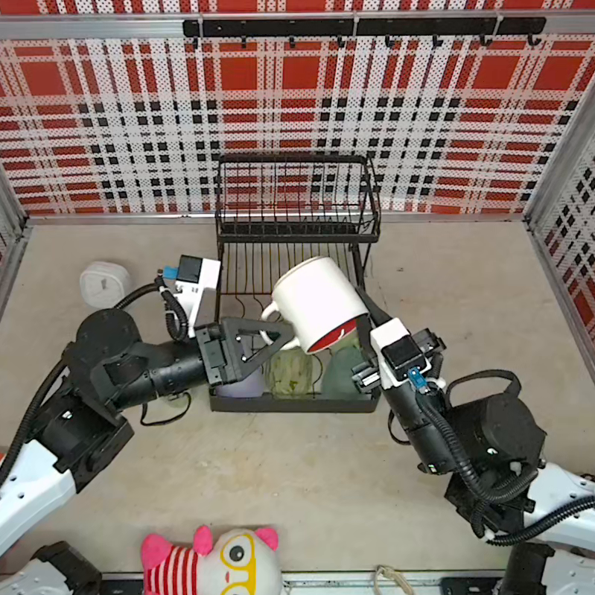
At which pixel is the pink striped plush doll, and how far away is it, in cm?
(235, 584), 70.3 cm
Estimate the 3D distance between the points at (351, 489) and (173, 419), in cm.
39.6
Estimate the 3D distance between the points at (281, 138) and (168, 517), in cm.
74.1
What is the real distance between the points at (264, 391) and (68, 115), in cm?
65.8
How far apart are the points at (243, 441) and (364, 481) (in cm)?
20.4
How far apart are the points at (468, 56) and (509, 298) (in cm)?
47.7
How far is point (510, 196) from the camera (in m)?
1.232
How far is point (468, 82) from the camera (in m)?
1.026
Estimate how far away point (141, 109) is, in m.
1.069
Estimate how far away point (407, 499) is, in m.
0.858
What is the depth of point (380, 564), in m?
0.791
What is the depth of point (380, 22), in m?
0.911
